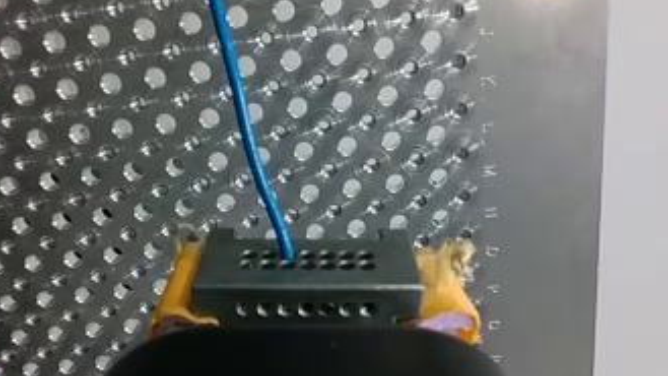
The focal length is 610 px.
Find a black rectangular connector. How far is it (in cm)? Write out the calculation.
Pixel: (350, 283)
Opposite edges: (195, 277), (419, 277)
Apparent size = 419 − 195 = 224 px
True size ≈ 4.3 cm
Depth = focal length × true size ÷ apparent size = 610 × 4.3 ÷ 224 = 11.7 cm
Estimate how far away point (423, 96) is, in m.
0.266
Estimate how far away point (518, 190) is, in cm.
28.0
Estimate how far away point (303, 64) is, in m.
0.263
